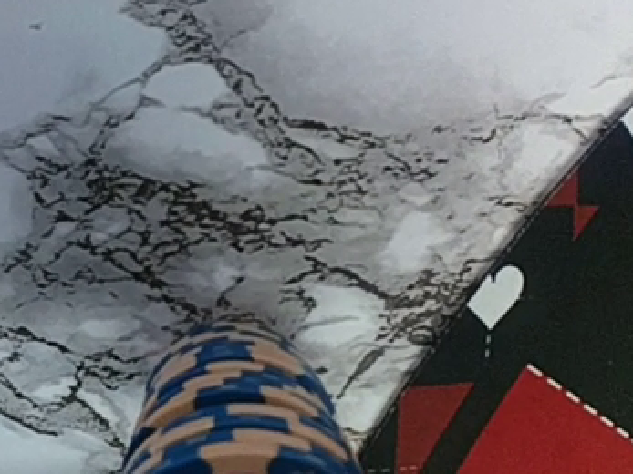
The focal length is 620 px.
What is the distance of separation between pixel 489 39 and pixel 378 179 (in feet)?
0.139

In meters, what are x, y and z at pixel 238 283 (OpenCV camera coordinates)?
(-0.017, 0.010, 0.137)

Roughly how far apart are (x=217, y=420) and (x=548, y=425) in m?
0.101

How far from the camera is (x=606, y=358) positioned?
0.149 meters

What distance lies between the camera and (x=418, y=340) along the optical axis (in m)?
0.144

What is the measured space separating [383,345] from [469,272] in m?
0.026

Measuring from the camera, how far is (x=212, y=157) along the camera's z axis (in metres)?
0.132

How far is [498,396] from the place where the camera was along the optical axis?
0.146m

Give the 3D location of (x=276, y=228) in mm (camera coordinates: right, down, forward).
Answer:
(-9, -2, 136)

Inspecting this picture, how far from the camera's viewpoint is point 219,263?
136 mm

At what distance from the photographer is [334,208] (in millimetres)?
137

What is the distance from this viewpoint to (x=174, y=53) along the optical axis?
127mm

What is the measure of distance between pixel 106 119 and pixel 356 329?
0.074 meters

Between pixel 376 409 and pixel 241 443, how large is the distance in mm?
73

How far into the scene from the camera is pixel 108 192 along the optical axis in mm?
130

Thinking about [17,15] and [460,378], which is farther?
[460,378]

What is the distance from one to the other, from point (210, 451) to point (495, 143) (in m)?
0.096

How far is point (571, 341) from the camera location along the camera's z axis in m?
0.147

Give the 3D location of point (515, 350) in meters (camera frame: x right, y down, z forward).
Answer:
(0.049, 0.028, 0.145)
